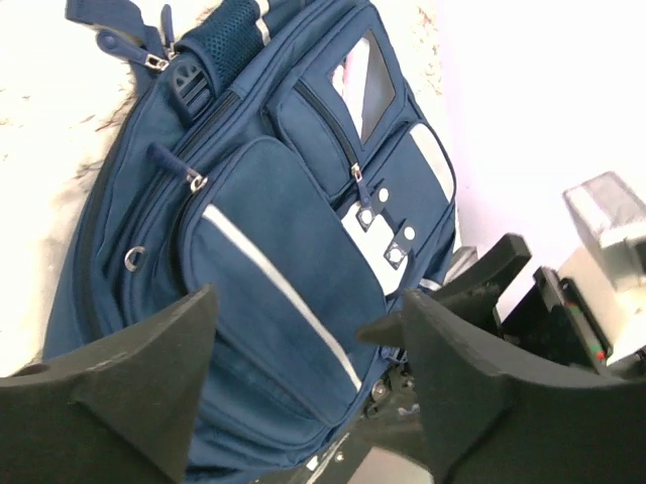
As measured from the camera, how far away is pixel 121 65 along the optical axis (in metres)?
0.27

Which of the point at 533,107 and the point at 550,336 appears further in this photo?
the point at 533,107

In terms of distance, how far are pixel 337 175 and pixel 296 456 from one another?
0.25 metres

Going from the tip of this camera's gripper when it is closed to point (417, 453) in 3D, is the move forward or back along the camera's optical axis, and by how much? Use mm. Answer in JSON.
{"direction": "forward", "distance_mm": 62}

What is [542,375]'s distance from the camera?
6.8cm

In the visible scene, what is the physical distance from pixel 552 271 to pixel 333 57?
244 millimetres

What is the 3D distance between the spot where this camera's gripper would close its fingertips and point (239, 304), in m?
0.12

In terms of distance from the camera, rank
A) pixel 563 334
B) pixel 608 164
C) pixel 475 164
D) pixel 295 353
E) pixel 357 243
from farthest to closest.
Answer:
pixel 475 164
pixel 608 164
pixel 357 243
pixel 295 353
pixel 563 334

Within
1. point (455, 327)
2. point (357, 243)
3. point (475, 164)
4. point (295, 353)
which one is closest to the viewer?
point (455, 327)

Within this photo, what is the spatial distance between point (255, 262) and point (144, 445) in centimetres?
18.9

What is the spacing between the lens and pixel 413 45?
0.58m

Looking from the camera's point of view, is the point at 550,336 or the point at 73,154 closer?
the point at 550,336

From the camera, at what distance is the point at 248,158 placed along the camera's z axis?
0.935 ft

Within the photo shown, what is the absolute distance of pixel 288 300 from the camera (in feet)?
0.97

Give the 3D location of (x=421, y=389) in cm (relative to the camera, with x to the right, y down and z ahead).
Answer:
(2.9, 4.4, 12.1)

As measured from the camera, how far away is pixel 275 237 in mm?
296

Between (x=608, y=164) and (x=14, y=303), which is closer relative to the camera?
(x=14, y=303)

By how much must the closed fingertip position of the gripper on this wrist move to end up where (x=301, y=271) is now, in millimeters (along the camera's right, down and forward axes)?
(-13, 1, 167)

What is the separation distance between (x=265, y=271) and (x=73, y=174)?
5.37 inches

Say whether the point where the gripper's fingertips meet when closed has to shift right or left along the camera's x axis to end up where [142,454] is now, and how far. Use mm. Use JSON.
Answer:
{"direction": "left", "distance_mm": 35}

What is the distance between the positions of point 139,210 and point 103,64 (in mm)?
101

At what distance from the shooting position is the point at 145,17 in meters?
0.28

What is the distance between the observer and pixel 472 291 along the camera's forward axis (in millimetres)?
244

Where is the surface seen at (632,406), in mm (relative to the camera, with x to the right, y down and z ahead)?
(33, 17, 42)

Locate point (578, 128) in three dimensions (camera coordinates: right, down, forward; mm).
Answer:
(386, -181, 598)

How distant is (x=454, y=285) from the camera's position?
0.838 feet

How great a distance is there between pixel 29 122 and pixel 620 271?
1.034ft
